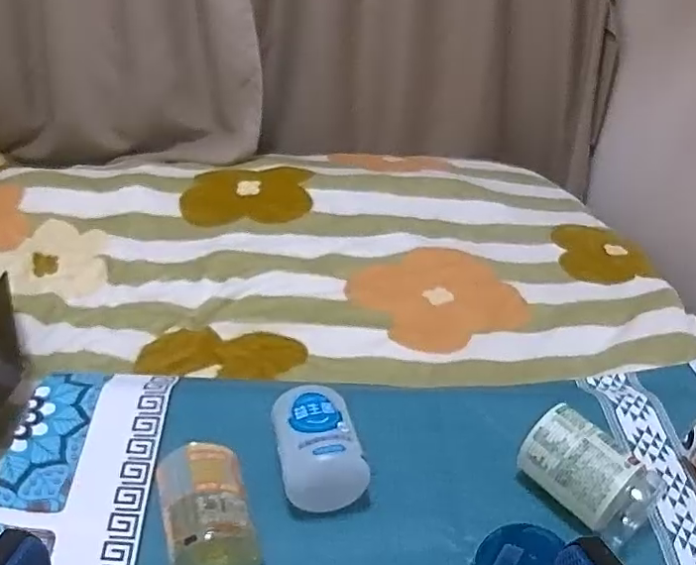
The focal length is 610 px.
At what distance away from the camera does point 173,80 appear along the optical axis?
134.7cm

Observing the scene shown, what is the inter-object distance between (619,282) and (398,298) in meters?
0.421

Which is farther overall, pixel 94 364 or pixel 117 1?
pixel 117 1

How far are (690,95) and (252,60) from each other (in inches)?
37.77

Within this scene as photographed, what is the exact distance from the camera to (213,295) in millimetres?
957

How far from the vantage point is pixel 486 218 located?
4.011 ft

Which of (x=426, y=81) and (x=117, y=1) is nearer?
(x=117, y=1)

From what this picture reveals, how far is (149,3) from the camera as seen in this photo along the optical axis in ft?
4.049

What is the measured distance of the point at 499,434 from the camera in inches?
19.39

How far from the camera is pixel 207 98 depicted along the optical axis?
137.3cm

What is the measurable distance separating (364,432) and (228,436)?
0.360 feet

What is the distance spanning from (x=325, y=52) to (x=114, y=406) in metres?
1.181

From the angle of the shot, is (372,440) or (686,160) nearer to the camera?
(372,440)

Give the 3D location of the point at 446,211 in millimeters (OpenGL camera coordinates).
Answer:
(198, 145, -1221)

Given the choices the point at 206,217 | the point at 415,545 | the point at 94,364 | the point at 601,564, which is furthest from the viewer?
the point at 206,217

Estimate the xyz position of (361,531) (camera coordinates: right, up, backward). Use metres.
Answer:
(0.011, -0.173, -0.402)

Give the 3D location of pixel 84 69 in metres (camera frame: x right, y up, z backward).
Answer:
(-0.615, 0.530, -1.315)

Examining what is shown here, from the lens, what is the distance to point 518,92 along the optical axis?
5.155 feet

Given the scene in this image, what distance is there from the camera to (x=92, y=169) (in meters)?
1.282

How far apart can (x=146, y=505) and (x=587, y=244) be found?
1025 mm

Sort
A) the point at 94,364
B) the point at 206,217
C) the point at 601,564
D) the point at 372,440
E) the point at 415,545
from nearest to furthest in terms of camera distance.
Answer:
the point at 601,564
the point at 415,545
the point at 372,440
the point at 94,364
the point at 206,217

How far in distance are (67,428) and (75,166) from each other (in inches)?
46.22

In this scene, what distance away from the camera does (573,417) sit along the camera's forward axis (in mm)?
431
